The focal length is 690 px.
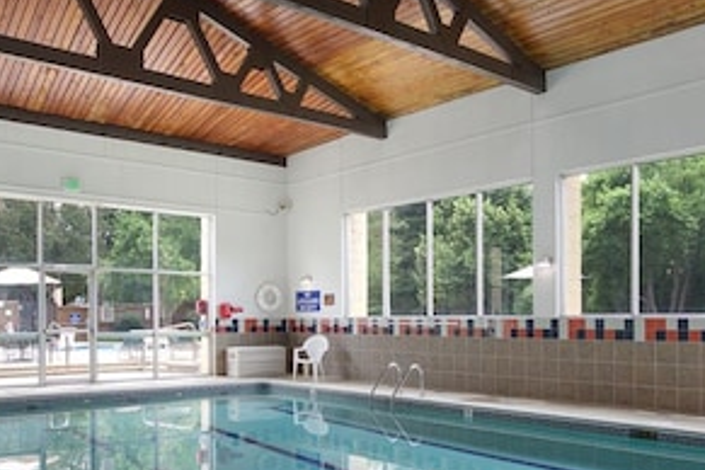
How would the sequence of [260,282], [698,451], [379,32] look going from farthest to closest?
[260,282], [379,32], [698,451]

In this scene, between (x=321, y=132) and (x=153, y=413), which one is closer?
(x=153, y=413)

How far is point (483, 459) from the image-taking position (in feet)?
18.1

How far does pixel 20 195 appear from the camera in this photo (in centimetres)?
983

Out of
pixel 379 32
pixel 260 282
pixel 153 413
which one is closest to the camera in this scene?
pixel 379 32

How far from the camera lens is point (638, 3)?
6.79m

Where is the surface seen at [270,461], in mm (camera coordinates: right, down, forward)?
(-680, 1905, 5644)

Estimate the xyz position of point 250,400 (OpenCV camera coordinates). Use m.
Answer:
(-1.35, 2.26, 9.22)

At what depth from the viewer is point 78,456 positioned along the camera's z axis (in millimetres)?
5901

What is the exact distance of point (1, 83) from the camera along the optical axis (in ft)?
30.6

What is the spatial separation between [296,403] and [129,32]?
4.87 m

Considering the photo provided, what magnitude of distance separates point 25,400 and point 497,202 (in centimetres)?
646

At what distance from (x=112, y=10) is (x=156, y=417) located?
4.60 m

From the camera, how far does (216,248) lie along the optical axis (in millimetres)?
11394

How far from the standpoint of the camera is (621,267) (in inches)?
290

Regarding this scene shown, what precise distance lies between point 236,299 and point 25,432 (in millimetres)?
4757

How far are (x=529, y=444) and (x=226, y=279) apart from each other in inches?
263

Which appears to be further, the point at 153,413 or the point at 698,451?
the point at 153,413

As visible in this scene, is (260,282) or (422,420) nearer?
(422,420)

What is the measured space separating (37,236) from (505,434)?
283 inches

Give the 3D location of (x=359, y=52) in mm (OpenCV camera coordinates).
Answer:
(119, -2179, 8878)

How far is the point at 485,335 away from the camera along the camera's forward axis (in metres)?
8.60

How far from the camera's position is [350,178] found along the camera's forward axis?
1090 centimetres
